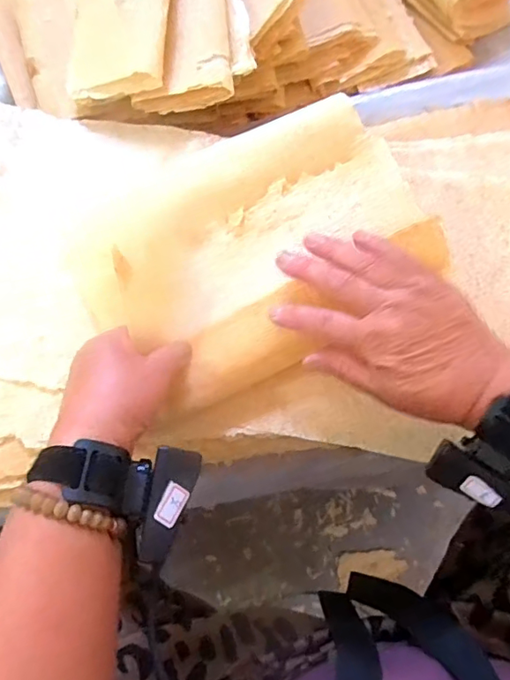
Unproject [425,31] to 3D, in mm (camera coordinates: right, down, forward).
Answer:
(204, -369, 623)

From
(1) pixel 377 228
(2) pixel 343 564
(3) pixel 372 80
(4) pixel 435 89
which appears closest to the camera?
(1) pixel 377 228

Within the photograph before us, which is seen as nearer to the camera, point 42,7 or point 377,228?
point 377,228

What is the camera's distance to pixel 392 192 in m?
0.40

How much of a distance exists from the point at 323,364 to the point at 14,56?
1.682 ft

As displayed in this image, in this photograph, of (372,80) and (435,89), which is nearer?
(435,89)

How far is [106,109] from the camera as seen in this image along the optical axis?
51.3 centimetres

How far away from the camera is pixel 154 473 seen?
32.8cm

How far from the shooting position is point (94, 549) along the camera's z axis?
0.29 metres

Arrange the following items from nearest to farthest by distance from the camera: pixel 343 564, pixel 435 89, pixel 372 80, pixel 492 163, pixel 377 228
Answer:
pixel 377 228
pixel 492 163
pixel 435 89
pixel 372 80
pixel 343 564

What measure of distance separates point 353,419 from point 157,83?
1.145 ft

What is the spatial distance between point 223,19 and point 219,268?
0.26 meters

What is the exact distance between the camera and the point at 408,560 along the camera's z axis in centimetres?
91.3

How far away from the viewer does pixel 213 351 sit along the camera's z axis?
41.0cm

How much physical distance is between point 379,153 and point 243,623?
42.8 cm

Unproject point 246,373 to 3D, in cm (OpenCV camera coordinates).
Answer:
(-0.7, 2.6, 40.4)

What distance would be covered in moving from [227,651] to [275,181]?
40.8 centimetres

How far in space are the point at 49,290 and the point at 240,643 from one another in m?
0.35

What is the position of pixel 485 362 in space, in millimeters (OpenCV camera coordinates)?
(151, 15, 341)

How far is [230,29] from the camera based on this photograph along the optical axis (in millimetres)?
508

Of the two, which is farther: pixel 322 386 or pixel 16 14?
pixel 16 14

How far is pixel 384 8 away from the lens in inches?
24.37

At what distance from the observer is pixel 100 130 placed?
505 millimetres
